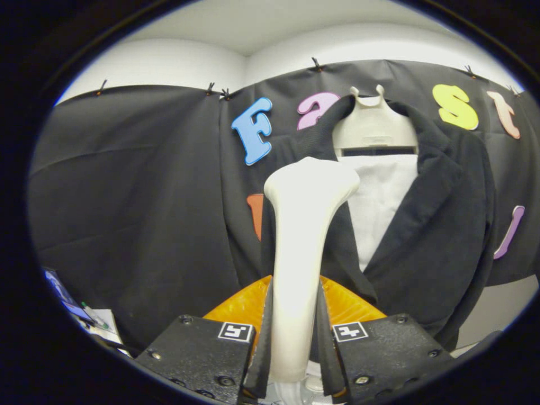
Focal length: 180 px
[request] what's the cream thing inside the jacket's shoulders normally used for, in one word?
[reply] hanging
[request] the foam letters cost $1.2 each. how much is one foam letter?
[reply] each foam letter costs $1.2.
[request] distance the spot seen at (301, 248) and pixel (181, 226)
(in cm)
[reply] approx. 77.2 cm
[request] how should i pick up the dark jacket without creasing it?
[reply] lift it by the hanger and keep the fabric hanging straight.
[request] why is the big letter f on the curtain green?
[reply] it's actually blue
